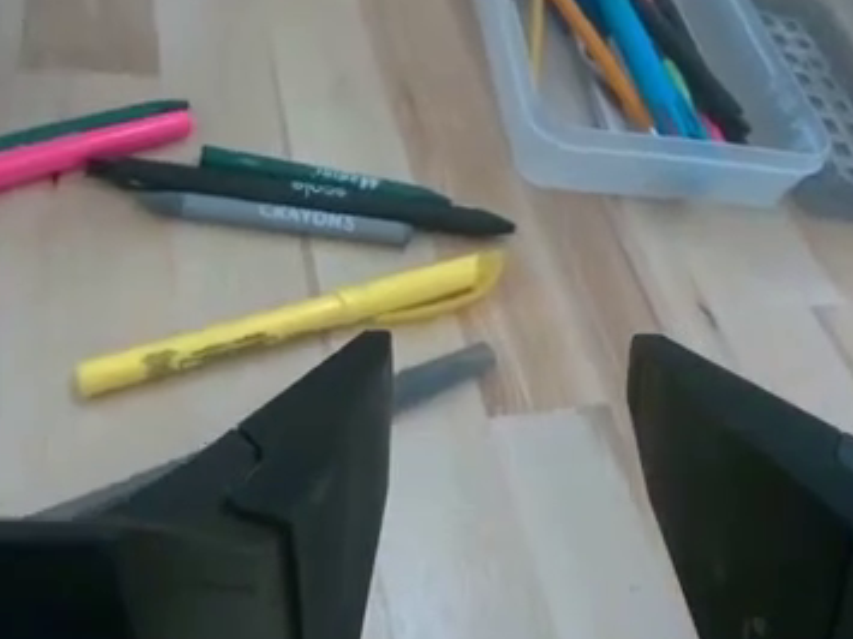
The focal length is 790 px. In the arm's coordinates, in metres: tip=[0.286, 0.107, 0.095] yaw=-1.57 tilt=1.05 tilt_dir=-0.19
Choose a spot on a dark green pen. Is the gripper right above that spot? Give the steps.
Dark green pen: at (44, 135)
Going straight down, the gripper lands at: (340, 575)
Gap right in the picture ≈ -0.106 m
Gap up in the picture ≈ 0.122 m
Picture right, in the arm's axes = (cos(yaw), sin(yaw)) = (cos(-1.57), sin(-1.57)) = (0.001, -1.000)
Picture up, in the arm's axes = (-sin(yaw), cos(yaw)) = (1.000, 0.001)
Move = gap right × picture right + gap up × picture up = -0.106 × (0.001, -1.000) + 0.122 × (1.000, 0.001) = (0.122, 0.106) m
Goal = tip + move = (0.286, 0.107) + (0.122, 0.106) = (0.408, 0.213) m
Length of the move = √(0.122² + 0.106²) = 0.162 m
Lined up (within 0.02 m)? 0.162 ≥ 0.02, so no
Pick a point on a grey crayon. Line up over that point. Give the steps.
Grey crayon: at (270, 222)
Going straight down, the gripper lands at: (340, 575)
Gap right in the picture ≈ -0.032 m
Gap up in the picture ≈ 0.106 m
Picture right, in the arm's axes = (cos(yaw), sin(yaw)) = (cos(-1.57), sin(-1.57)) = (0.001, -1.000)
Picture up, in the arm's axes = (-sin(yaw), cos(yaw)) = (1.000, 0.001)
Move = gap right × picture right + gap up × picture up = -0.032 × (0.001, -1.000) + 0.106 × (1.000, 0.001) = (0.106, 0.032) m
Goal = tip + move = (0.286, 0.107) + (0.106, 0.032) = (0.392, 0.139) m
Length of the move = √(0.106² + 0.032²) = 0.111 m
Lined up already (within 0.02 m)? 0.111 ≥ 0.02, so no
